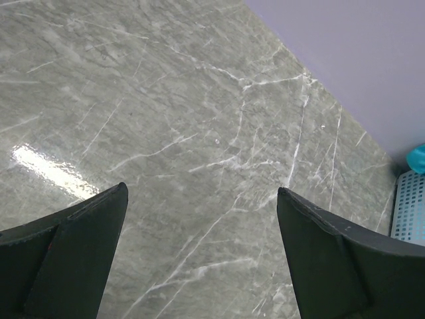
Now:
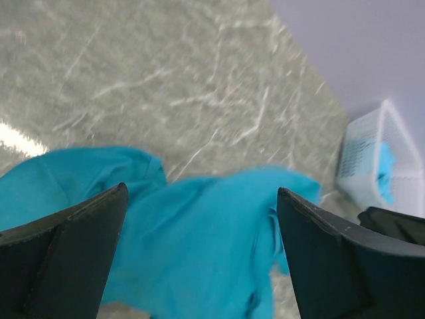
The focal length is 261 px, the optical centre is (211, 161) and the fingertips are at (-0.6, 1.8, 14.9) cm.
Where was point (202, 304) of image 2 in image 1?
out of view
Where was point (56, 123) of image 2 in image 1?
[71, 199]
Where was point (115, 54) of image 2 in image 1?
[134, 126]
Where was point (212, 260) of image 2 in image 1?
out of view
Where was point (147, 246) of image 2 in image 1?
out of view
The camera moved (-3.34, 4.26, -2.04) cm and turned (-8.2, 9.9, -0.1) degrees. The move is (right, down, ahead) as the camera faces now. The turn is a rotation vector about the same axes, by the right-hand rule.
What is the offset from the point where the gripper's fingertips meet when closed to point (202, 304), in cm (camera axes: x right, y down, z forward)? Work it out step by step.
In image 1: out of view, so can't triangulate
Depth ≈ 32.6 cm
Right of the camera ≈ -1.2 cm
Down from the camera ≈ 18.1 cm
Offset = (right, down, depth) − fingertips = (-1.2, 18.1, 32.6) − (-0.6, 1.8, 14.9) = (-0.6, 16.3, 17.7) cm
If I closed now, would that point be between the fingertips? no
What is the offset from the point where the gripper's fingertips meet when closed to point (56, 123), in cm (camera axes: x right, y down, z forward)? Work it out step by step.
In image 1: (71, 199)
Lens distortion: small
With the camera's turn undone = (71, 199) rotated by (8.2, -9.9, 0.1) degrees = (8, 163)
Shift in x = 8 − 56 = -48 px
Pixels from centre = 8 − 211 = -203 px
Depth = (focal length × move right − pixels from centre × move ahead) / shift = (261 × (-3.34) − (-203) × (-2.04)) / (-48) = (-871.74 − 414.12) / (-48) = -1285.86 / (-48) = 26.8 cm
Right of the camera ≈ -16.1 cm
Down from the camera ≈ -4.0 cm
Offset = (right, down, depth) − fingertips = (-16.1, -4.0, 26.8) − (-0.6, 1.8, 14.9) = (-15.5, -5.8, 11.9) cm
If I closed now, would that point be between the fingertips? no
